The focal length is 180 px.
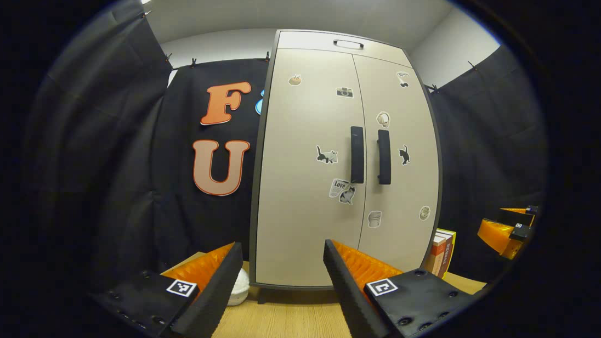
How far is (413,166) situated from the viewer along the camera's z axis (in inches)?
15.86

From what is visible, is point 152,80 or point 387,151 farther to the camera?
point 152,80

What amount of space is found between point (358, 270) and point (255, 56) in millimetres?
1290

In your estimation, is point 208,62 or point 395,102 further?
point 208,62

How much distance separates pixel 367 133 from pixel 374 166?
94 millimetres

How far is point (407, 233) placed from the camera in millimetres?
387

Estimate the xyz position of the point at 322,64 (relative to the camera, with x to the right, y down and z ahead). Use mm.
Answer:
(76, -354, 438)

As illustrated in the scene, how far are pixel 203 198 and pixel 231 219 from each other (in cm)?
19.6

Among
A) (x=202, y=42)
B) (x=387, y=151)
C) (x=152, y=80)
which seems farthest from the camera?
(x=202, y=42)

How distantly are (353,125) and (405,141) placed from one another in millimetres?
156

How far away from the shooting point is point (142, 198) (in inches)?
23.41

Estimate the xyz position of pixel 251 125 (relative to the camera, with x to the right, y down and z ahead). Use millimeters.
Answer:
(-246, -254, 848)

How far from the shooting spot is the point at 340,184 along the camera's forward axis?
39.6 cm

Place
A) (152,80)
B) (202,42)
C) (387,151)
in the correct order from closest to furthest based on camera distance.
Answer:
1. (387,151)
2. (152,80)
3. (202,42)

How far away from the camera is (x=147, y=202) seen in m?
0.614

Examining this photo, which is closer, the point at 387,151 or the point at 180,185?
the point at 387,151

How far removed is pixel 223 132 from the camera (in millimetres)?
830

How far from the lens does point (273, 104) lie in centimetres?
41.7

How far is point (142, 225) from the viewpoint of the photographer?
0.557 meters

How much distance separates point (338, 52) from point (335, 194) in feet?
1.649

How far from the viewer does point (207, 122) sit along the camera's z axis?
32.54 inches

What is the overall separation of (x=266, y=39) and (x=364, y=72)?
964 millimetres

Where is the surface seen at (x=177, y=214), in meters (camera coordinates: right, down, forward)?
(-0.678, 0.297, 0.774)
